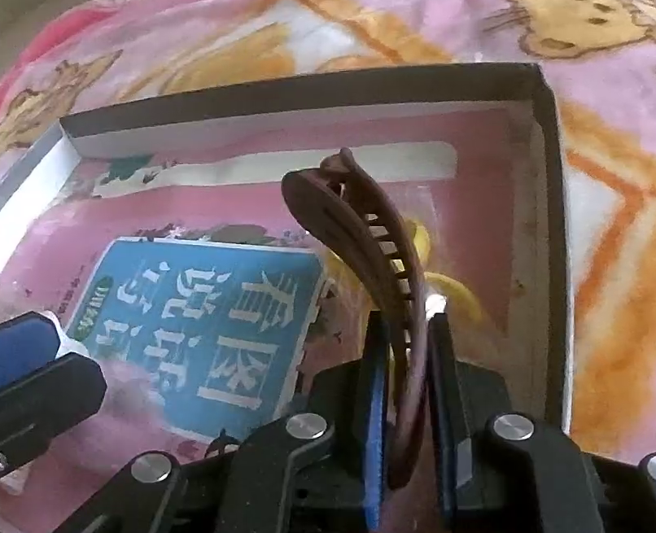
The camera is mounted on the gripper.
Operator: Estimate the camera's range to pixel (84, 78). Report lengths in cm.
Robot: approx. 45.3cm
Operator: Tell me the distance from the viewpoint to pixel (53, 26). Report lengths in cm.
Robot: approx. 61.5cm
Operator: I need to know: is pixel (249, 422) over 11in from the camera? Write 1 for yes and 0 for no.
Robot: 0
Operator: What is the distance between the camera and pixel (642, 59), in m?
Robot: approx. 0.220m
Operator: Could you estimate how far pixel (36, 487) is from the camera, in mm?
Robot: approx. 159mm
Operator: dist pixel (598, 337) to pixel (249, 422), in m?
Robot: approx. 0.112m
